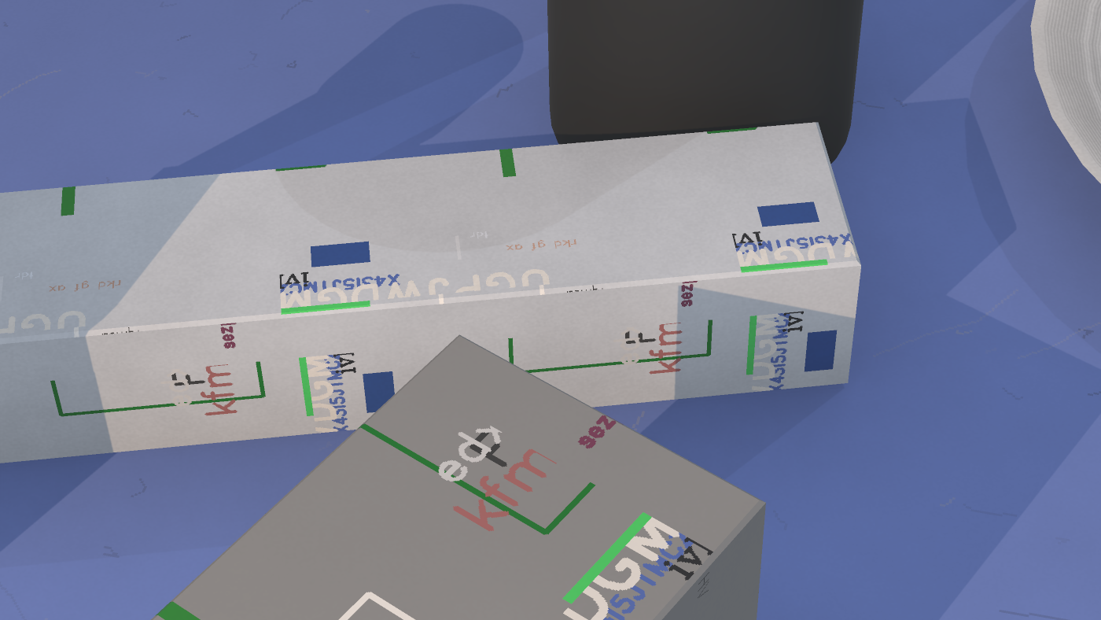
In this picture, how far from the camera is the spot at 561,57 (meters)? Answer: 0.515 m
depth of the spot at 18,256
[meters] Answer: 0.459 m
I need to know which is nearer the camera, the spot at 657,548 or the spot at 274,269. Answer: the spot at 657,548
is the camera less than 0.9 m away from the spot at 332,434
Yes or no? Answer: yes
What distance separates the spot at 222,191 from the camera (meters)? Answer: 0.472 m
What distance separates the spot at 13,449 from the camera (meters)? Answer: 0.465 m
